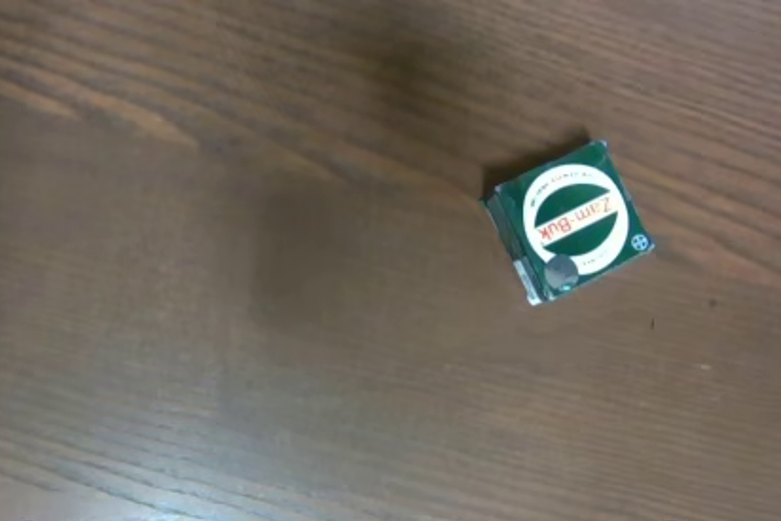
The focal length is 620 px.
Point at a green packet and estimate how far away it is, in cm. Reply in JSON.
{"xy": [567, 220], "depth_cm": 30.6}
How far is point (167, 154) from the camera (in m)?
0.31
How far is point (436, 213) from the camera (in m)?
0.32
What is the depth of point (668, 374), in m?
0.33
